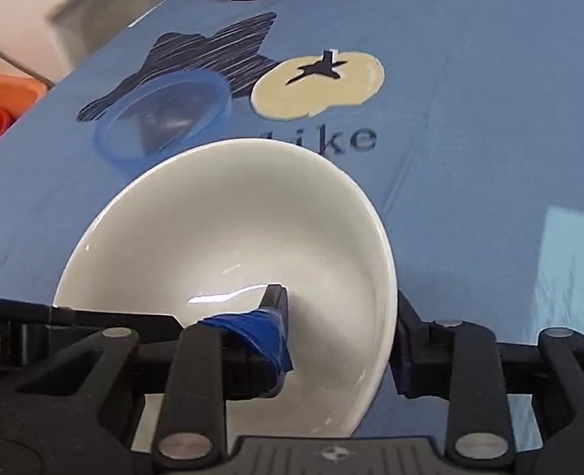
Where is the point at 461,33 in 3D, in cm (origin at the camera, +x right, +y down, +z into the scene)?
(14.2, -17.0, 38.3)

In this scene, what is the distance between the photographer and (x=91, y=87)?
47.3cm

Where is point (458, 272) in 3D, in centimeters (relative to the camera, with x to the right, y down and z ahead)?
(8.2, 1.8, 24.2)

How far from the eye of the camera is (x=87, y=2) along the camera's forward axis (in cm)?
61.0

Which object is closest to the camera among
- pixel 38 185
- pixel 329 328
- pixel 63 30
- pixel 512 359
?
pixel 512 359

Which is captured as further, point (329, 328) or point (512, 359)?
point (329, 328)

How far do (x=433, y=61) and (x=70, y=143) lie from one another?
31.3 cm

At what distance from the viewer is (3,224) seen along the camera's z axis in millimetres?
358

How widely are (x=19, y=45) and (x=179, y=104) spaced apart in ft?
1.532

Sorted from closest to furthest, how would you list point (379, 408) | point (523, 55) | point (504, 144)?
1. point (379, 408)
2. point (504, 144)
3. point (523, 55)

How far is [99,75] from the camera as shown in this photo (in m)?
0.487

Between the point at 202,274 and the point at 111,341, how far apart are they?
65 millimetres

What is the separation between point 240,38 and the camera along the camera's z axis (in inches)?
18.24

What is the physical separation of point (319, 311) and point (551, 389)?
0.242ft

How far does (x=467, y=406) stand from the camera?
67 mm

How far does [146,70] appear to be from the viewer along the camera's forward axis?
0.459 meters

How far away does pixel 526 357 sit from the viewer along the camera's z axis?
8.7 centimetres

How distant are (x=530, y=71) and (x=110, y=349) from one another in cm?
35.2

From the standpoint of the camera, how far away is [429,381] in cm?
9.4

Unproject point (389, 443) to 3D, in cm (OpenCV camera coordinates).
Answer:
(1.2, 2.6, 6.0)

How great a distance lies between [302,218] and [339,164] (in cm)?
18.1

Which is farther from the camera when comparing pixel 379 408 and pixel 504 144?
pixel 504 144

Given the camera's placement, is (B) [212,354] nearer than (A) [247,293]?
Yes
